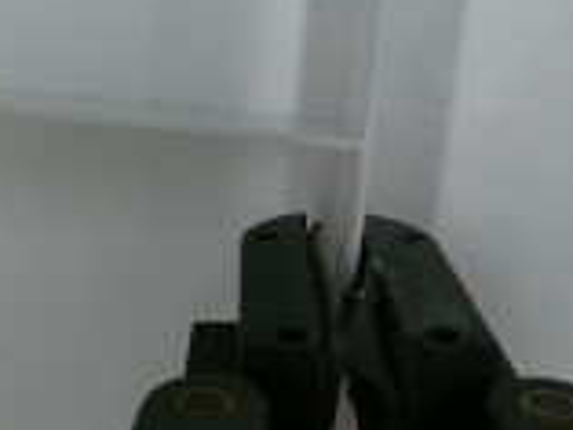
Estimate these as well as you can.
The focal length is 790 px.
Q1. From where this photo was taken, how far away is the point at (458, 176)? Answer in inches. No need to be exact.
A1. Close to 7 inches.

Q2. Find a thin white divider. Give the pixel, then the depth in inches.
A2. (363, 41), 6 inches

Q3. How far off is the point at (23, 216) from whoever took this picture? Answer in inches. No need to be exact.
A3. Maybe 7 inches.

